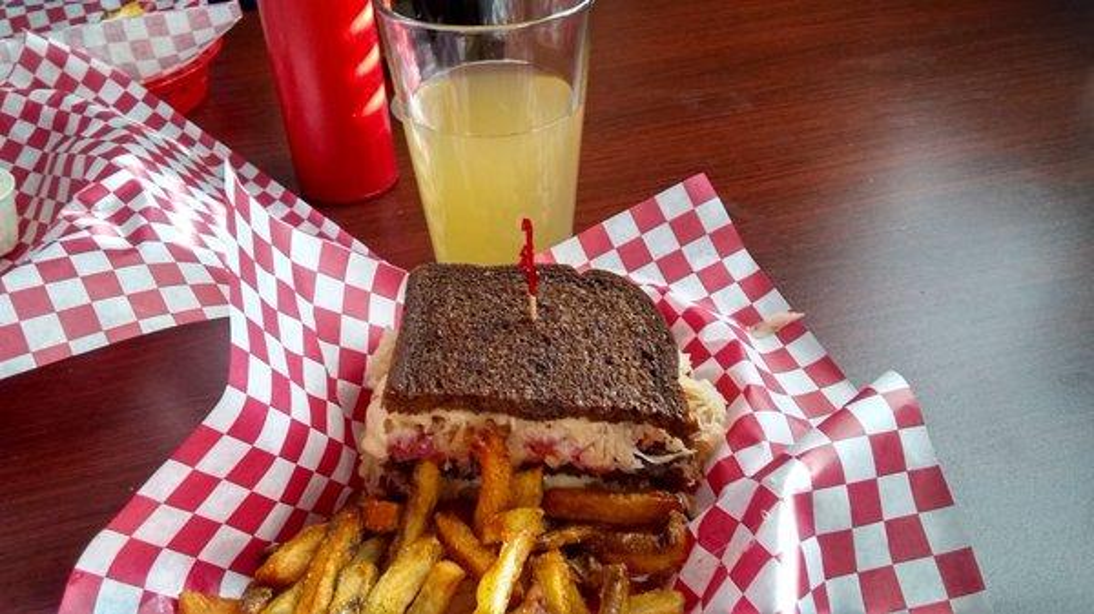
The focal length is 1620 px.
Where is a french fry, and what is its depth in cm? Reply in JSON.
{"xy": [611, 505], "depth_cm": 64.3}
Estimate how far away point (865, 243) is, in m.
0.804
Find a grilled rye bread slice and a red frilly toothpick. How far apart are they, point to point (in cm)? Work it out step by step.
Grilled rye bread slice: at (536, 356), depth ≈ 67.6 cm
Red frilly toothpick: at (529, 266), depth ≈ 67.5 cm
Gap in the image plane ≈ 3.7 cm
Depth gap = 67.6 − 67.5 = 0.1 cm
Distance = √(gap in the image plane² + depth gap²) = √(3.7² + 0.1²) = 3.7 cm
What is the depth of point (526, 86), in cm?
74.6
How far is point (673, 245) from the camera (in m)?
0.778
